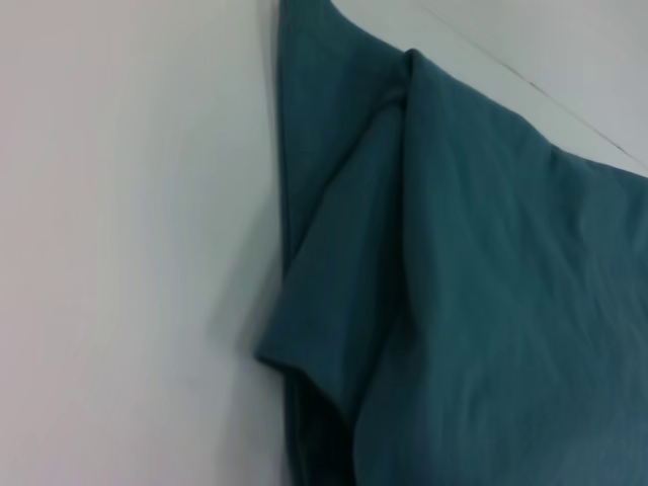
depth at the surface at x=435, y=36 (centimeters): 35
farthest of the surface at x=59, y=347 and the surface at x=203, y=229: surface at x=203, y=229
depth of the surface at x=599, y=123 (centimeters): 47
depth to the surface at x=393, y=155 (centimeters): 25
the surface at x=599, y=123 ↔ the surface at x=393, y=155 distance (centimeters): 29
